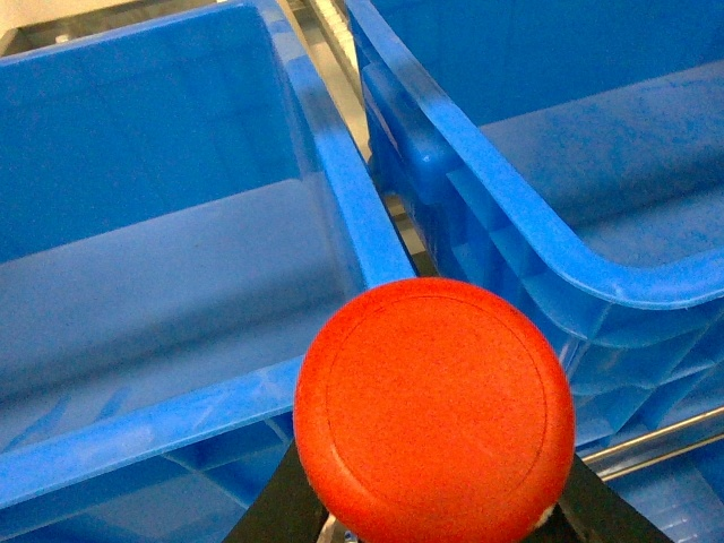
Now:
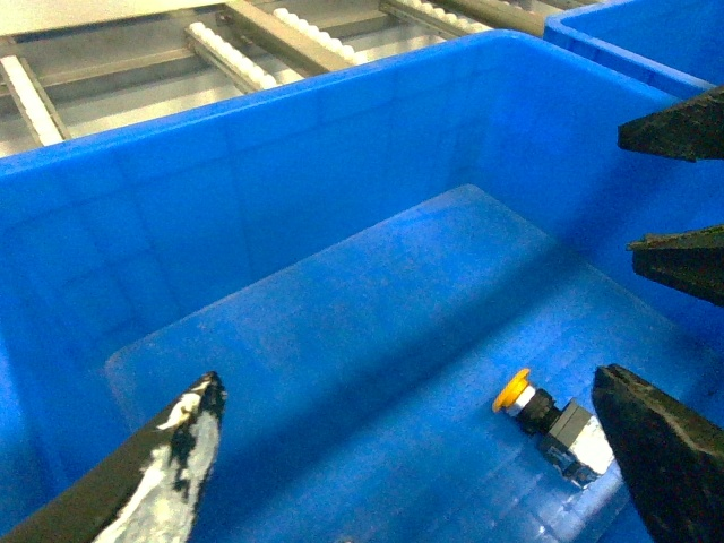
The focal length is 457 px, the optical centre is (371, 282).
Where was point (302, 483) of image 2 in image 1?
hidden
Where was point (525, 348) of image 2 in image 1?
out of view
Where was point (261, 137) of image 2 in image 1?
out of view
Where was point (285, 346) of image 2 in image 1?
[524, 166]
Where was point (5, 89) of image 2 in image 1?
[309, 1]
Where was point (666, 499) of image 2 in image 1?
on the gripper
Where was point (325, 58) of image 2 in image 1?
out of view
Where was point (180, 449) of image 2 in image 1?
on the gripper
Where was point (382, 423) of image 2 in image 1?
[606, 227]
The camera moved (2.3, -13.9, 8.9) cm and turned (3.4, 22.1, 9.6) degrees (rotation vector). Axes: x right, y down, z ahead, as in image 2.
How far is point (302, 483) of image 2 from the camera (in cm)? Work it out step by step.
In image 1: hidden, so can't triangulate
Estimated depth: about 28.8 cm
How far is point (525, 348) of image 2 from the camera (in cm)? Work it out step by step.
In image 1: out of view, so can't triangulate
Estimated depth: about 37.1 cm
